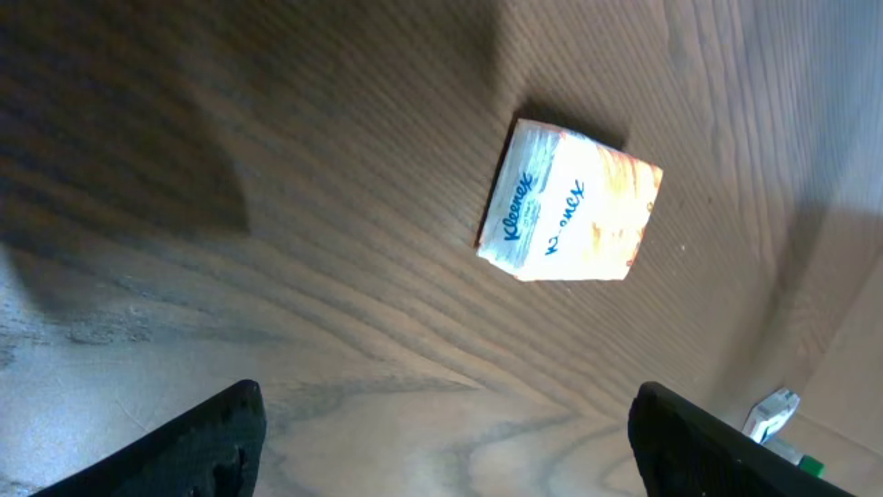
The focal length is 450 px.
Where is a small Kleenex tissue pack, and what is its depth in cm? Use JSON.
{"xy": [574, 192], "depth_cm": 15.5}
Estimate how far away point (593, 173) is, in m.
0.156
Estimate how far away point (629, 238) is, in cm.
18.4
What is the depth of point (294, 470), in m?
0.161
